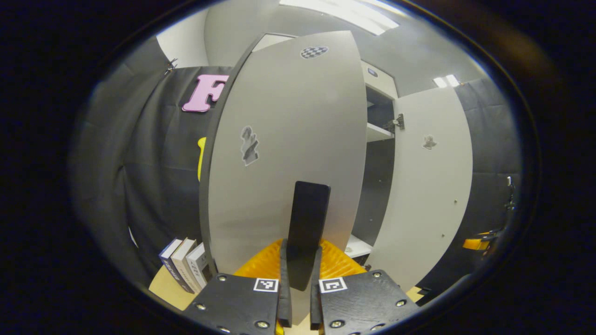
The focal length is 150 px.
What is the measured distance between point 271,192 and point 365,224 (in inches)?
20.51

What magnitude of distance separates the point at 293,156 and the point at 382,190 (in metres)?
0.448

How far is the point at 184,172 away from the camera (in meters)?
0.615

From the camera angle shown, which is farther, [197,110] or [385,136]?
[197,110]

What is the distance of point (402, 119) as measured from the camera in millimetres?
374

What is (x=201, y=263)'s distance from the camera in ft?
1.070

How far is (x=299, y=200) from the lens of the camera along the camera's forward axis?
0.114m

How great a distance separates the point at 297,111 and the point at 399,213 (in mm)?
439

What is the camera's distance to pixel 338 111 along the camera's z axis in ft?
0.475

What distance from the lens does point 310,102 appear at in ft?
0.479

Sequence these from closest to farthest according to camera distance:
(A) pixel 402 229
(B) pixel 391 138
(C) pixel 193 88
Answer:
(A) pixel 402 229, (B) pixel 391 138, (C) pixel 193 88

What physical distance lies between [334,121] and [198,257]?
0.557 m

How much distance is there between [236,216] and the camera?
14.4 cm

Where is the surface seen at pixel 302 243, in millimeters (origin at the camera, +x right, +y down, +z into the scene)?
(5, 69, 108)

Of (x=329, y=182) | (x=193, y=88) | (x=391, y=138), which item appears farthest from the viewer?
(x=193, y=88)

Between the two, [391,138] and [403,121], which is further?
[391,138]

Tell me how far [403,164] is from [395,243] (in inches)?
11.23

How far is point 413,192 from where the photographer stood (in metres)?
0.327

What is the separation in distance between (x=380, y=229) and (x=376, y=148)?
13.56 inches

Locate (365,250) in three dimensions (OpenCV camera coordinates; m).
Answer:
(0.251, 0.339, 0.426)

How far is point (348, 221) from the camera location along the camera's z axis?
0.449 feet

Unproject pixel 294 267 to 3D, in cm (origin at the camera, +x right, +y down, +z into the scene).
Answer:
(-0.2, 9.9, 10.5)
